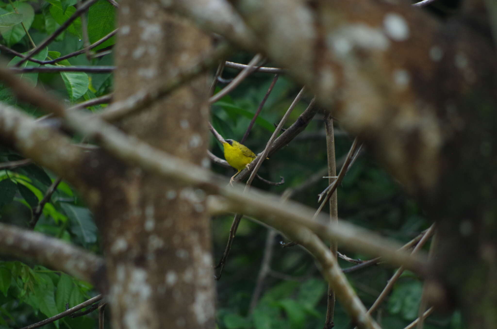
> How far is the thin bare branch at (164, 88) from where the picture was taken, in cm? Answer in JSON.
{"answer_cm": 82.5}
